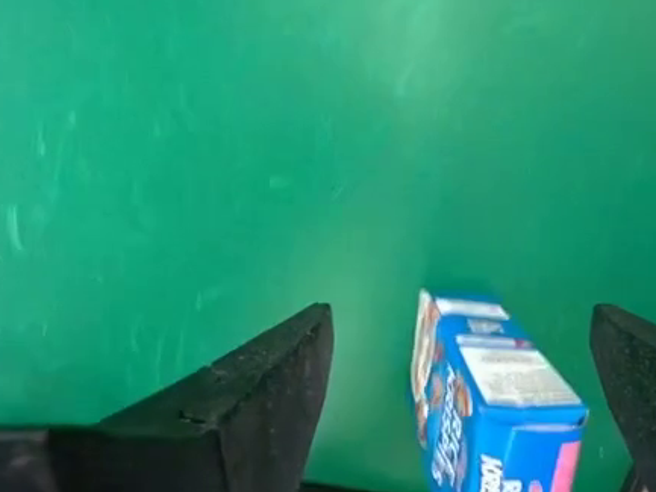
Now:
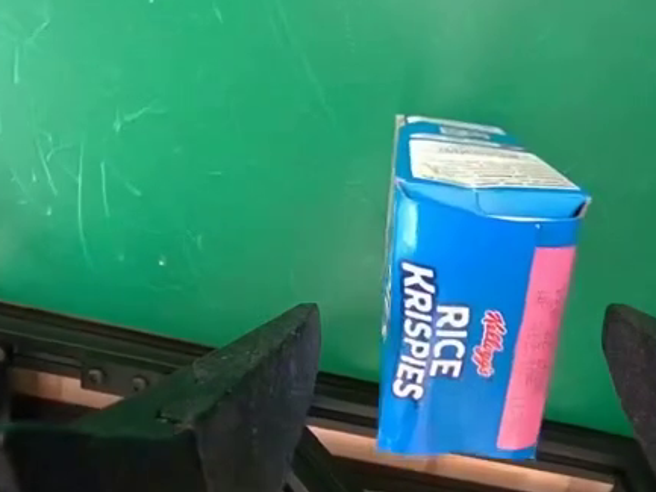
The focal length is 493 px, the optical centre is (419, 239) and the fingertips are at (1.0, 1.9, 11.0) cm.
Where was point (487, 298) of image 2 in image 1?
[532, 475]
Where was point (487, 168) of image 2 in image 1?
[520, 382]
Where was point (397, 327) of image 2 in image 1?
[474, 491]
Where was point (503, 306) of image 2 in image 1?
[541, 478]
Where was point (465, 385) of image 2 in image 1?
out of view
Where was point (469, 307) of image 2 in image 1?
[522, 481]
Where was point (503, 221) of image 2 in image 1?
[547, 432]
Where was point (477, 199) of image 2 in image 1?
[526, 417]
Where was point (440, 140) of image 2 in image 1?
[477, 343]
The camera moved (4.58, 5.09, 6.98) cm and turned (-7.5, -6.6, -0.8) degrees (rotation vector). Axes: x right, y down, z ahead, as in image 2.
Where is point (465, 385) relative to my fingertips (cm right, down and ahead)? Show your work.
Match in image 1: out of view, so can't triangulate
Depth by eye ≈ 10.7 cm
Right of the camera = (x - centre x) · depth / focal length = (465 - 419) · 10.7 / 493 = 1.0 cm
Down from the camera = (y - centre y) · depth / focal length = (385 - 239) · 10.7 / 493 = 3.2 cm
Offset = (right, down, depth) - fingertips = (1.0, 3.2, 10.7) - (1.0, 1.9, 11.0) = (0.0, 1.3, -0.3) cm
Between the fingers? maybe
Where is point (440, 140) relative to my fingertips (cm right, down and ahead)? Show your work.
Match in image 1: (477, 343)
Lens distortion: small
Without the rotation = (477, 343) rotated by (7.5, 6.6, 0.8) degrees = (533, 280)
Parallax in y = 280 - 140 = 140 px
Pixels from centre = 280 - 239 = 41 px
Depth = (focal length · move down - pixels from centre · move ahead) / parallax = (493 · 5.09 - 41 · 6.98) / 140 = (2509.37 - 286.18) / 140 = 2223.19 / 140 = 15.9 cm
Right of the camera = (x - centre x) · depth / focal length = (440 - 419) · 15.9 / 493 = 0.7 cm
Down from the camera = (y - centre y) · depth / focal length = (140 - 239) · 15.9 / 493 = -3.2 cm
Offset = (right, down, depth) - fingertips = (0.7, -3.2, 15.9) - (1.0, 1.9, 11.0) = (-0.3, -5.1, 4.9) cm
Between the fingers? no
